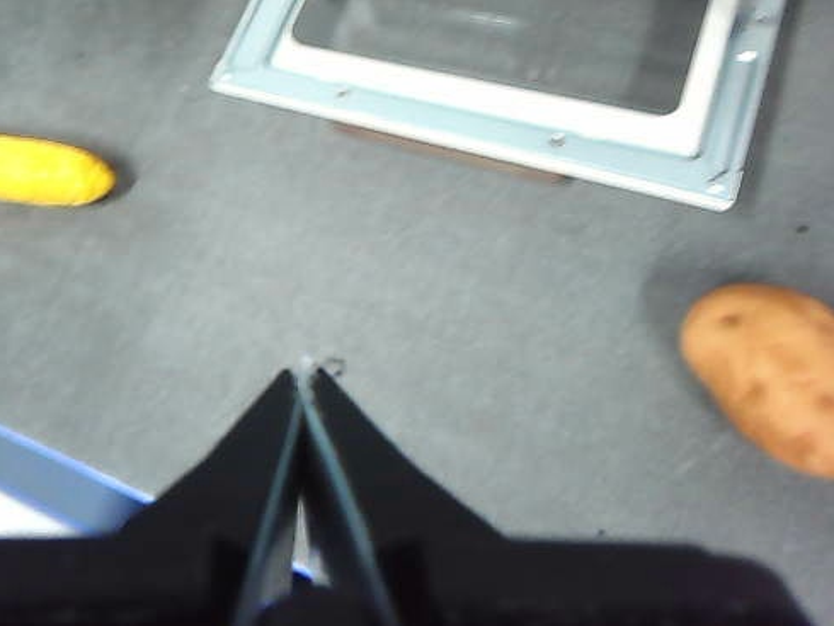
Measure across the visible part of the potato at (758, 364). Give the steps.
Real size ~ 7.3 cm
Edges: (758, 283), (758, 446)
Size in the image = 446 - 283 = 163 px
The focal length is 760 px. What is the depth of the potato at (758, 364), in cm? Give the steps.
Distance from the camera = focal length * real size / size in the image = 760 * 7.3 / 163 = 34.0 cm
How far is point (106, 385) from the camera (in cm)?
46.3
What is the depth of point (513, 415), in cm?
39.9
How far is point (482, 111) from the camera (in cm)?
41.6
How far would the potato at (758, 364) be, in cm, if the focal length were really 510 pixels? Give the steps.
Distance from the camera = focal length * real size / size in the image = 510 * 7.3 / 163 = 22.8 cm
